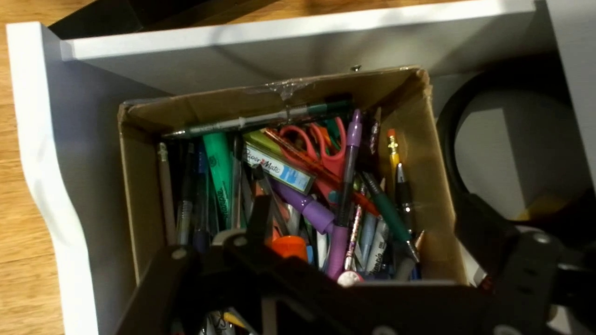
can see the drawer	1
